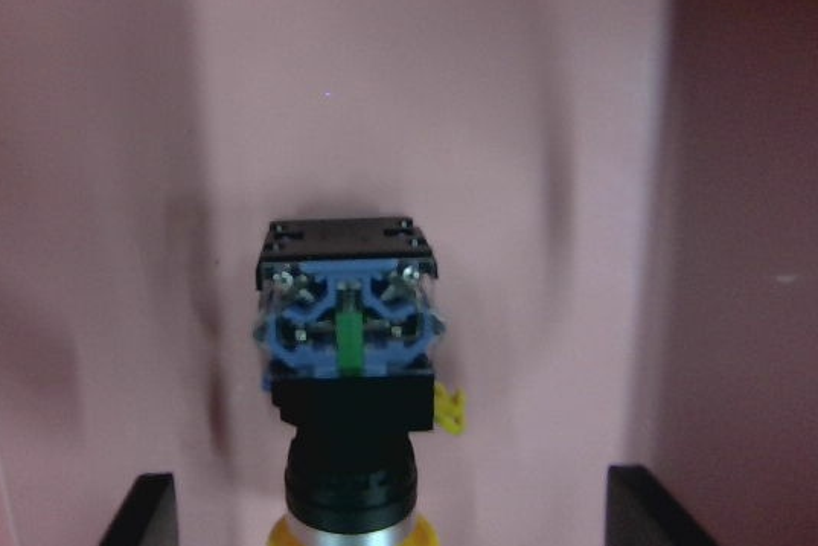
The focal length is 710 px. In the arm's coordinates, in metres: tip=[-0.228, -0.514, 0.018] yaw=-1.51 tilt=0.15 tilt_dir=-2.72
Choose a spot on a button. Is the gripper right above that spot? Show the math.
Button: at (345, 386)
Where the gripper would land: (386, 484)
Offset right in the picture ≈ -0.009 m
Offset up in the picture ≈ 0.033 m
Picture right, in the arm's axes = (cos(yaw), sin(yaw)) = (cos(-1.51), sin(-1.51)) = (0.061, -0.998)
Picture up, in the arm's axes = (-sin(yaw), cos(yaw)) = (0.998, 0.061)
Move = offset right · picture right + offset up · picture up = -0.009 · (0.061, -0.998) + 0.033 · (0.998, 0.061) = (0.032, 0.011) m
Target = tip + move = (-0.228, -0.514) + (0.032, 0.011) = (-0.196, -0.503) m
Distance to move = √(0.032² + 0.011²) = 0.034 m
Lined up (within 0.02 m)? 0.034 ≥ 0.02, so no
